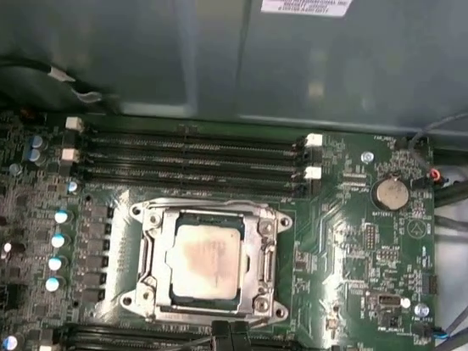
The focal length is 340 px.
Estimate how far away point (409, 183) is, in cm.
21.6
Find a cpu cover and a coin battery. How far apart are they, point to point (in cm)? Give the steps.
Cpu cover: pixel (263, 255), depth: about 20.4 cm
Coin battery: pixel (390, 193), depth: about 20.9 cm
Offset across the image: about 8.9 cm
Depth offset = 20.9 - 20.4 = 0.5 cm
Straight-line distance = sqrt(offset across the image^2 + depth offset^2) = sqrt(8.9^2 + 0.5^2) = 8.9 cm
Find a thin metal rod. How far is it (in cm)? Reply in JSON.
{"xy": [178, 348], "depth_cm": 19.7}
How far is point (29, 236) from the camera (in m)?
0.212
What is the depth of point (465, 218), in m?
0.230
